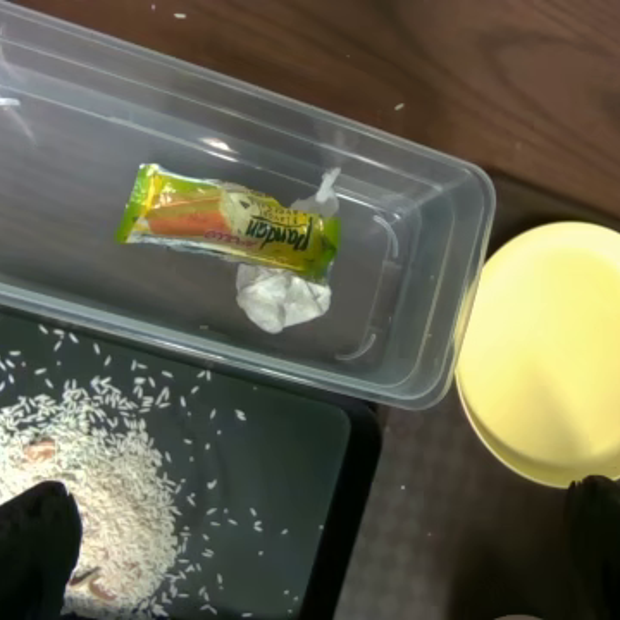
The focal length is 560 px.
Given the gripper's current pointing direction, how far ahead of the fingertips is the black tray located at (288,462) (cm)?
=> around 22.1 cm
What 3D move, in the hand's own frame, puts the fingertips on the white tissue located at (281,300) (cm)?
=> left 2.2 cm, down 7.2 cm, forward 23.9 cm
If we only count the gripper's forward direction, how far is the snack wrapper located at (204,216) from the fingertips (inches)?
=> around 10.2 in
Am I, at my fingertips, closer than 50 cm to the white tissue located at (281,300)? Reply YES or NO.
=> YES
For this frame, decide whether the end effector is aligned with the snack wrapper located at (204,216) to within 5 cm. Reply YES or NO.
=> NO
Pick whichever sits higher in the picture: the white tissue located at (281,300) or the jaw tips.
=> the white tissue located at (281,300)
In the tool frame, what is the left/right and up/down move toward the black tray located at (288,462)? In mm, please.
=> left 19 mm, down 184 mm
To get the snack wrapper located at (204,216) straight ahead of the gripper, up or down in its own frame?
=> down
